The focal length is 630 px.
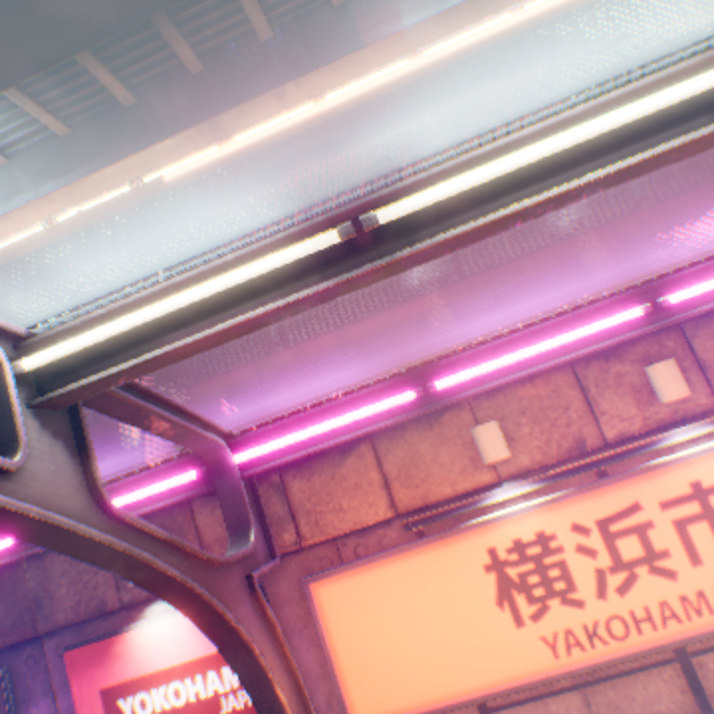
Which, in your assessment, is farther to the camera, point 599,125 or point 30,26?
point 30,26

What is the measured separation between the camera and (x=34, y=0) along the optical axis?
9390 millimetres

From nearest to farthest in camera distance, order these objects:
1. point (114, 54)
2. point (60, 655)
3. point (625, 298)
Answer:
point (625, 298)
point (60, 655)
point (114, 54)

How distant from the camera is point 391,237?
3725 millimetres

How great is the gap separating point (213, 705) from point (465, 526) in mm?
3555

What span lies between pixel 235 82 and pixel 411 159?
1700 cm

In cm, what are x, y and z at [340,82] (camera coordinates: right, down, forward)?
(-41, -636, 1426)

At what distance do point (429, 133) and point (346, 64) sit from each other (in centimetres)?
1691

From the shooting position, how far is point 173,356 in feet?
12.7

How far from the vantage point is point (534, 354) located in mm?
6448

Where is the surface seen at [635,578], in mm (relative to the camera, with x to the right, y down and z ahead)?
(2770, 2189, 6687)

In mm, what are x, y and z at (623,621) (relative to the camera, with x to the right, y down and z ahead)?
(2633, 2608, 6660)

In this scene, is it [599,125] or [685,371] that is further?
[685,371]

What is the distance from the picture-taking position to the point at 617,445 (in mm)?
7140

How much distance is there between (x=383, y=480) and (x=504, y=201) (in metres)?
4.53

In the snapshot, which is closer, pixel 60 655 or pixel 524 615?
pixel 524 615

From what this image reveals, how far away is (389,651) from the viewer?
7.01 metres

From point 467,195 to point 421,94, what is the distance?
16.6 m

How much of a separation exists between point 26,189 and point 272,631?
1273cm

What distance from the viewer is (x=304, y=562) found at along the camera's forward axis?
758 centimetres

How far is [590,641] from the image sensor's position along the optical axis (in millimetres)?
6693

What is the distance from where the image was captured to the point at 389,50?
13798 millimetres

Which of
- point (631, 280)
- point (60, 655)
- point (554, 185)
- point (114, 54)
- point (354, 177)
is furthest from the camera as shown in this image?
point (354, 177)
